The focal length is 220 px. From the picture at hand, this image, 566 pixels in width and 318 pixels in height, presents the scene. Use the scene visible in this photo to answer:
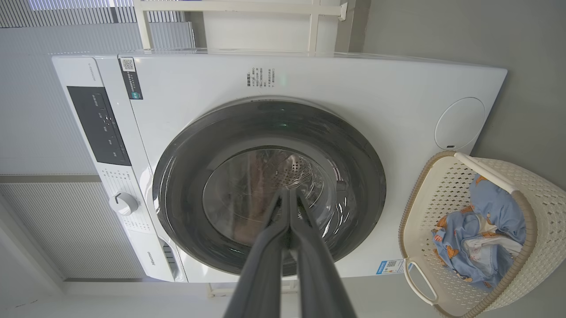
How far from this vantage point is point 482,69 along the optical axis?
0.359 m

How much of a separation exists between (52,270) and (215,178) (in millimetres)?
2463

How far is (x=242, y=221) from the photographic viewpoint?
538 mm

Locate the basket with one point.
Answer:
[543, 198]

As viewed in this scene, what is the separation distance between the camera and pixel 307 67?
1.141 feet

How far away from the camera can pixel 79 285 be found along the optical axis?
6.044 feet

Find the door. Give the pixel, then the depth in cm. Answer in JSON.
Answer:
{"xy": [185, 176], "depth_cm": 39.5}

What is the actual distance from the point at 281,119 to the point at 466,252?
1.301 feet

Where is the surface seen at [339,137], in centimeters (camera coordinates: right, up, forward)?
(9.3, 3.5, 36.3)

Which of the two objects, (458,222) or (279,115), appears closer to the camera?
(279,115)

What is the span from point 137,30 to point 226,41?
432 mm

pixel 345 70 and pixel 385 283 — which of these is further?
pixel 385 283

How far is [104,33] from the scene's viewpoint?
1.024 m

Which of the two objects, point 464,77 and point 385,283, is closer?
point 464,77

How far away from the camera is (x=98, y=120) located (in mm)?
378

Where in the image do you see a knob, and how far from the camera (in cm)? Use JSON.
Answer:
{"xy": [124, 203], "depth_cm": 45.2}

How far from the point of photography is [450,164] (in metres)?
0.408

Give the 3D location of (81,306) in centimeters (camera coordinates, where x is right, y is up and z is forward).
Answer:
(-169.0, -123.8, 169.1)

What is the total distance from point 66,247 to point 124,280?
55.3cm

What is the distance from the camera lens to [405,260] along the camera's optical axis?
0.480 metres
